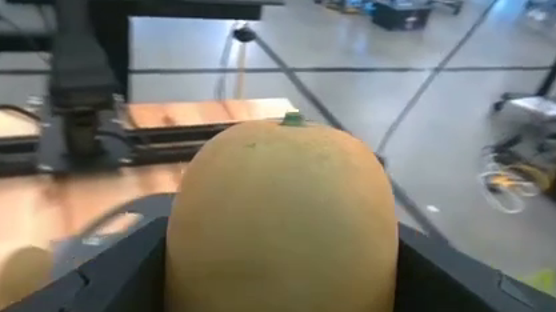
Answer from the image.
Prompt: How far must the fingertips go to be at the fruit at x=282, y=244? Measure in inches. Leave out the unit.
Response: 1.3

